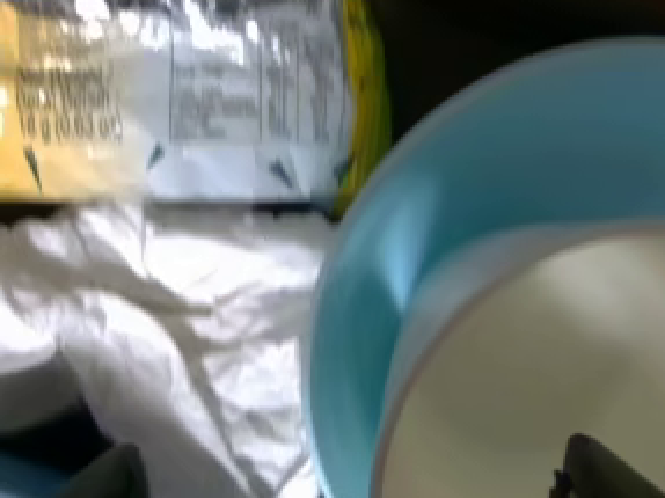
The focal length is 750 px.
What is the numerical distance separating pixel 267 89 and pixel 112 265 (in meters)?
0.049

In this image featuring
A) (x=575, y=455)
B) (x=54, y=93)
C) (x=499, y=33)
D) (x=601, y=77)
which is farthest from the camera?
(x=499, y=33)

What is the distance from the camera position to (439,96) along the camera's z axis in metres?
0.176

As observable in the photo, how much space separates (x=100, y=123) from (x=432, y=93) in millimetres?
75

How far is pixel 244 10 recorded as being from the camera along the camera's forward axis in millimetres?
158

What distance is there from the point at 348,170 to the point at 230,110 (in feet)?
0.093

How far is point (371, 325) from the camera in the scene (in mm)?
138

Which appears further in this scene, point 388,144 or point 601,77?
point 388,144

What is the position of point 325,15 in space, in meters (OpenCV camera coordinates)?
(-0.001, -0.051, 0.162)

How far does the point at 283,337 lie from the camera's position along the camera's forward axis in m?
0.158

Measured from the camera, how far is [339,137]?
161 mm

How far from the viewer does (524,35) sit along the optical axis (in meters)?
0.175

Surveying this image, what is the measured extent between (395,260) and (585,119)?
0.043 metres

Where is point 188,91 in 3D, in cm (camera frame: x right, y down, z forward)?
(-3.0, -3.3, 15.5)

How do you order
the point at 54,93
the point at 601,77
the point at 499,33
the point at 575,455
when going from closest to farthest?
the point at 575,455, the point at 601,77, the point at 54,93, the point at 499,33

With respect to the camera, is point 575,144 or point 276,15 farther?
point 276,15

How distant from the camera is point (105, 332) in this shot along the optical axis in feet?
0.521

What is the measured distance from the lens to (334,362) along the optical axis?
0.452ft

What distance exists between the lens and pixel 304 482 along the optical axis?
0.531 ft

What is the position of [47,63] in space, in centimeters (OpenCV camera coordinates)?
(-5.9, -3.8, 15.5)

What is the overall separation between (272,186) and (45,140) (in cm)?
4.8

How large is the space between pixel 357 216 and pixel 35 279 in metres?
0.070

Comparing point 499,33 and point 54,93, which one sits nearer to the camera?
point 54,93
